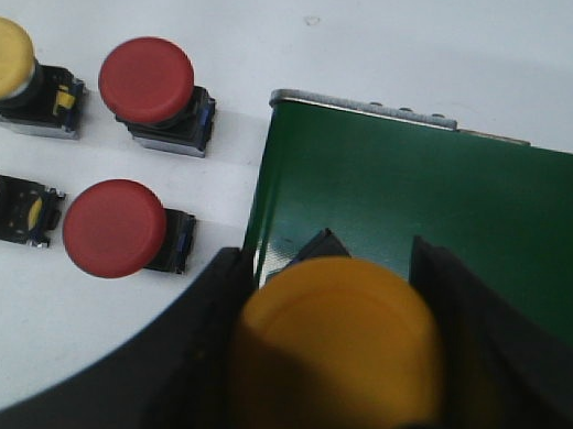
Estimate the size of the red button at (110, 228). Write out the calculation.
Physical size ≈ 3.7 cm
Edges: (63, 228), (165, 228)
Apparent size = 165 - 63 = 102 px
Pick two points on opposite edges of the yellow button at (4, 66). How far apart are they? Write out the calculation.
Physical size ≈ 3.2 cm
Edges: (4, 19), (4, 97)
Apparent size = 97 - 19 = 78 px
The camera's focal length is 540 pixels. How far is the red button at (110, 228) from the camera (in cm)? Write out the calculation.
Distance from the camera = focal length × physical size / apparent size = 540 × 3.7 / 102 = 19.6 cm
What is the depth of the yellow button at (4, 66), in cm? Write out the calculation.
Distance from the camera = focal length × physical size / apparent size = 540 × 3.2 / 78 = 22.2 cm
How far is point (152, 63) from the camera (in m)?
0.223
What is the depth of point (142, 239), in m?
0.206
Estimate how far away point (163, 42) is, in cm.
22.6
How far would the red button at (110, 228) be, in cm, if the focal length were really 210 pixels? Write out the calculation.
Distance from the camera = focal length × physical size / apparent size = 210 × 3.7 / 102 = 7.6 cm
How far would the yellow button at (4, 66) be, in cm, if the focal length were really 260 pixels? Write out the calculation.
Distance from the camera = focal length × physical size / apparent size = 260 × 3.2 / 78 = 10.7 cm
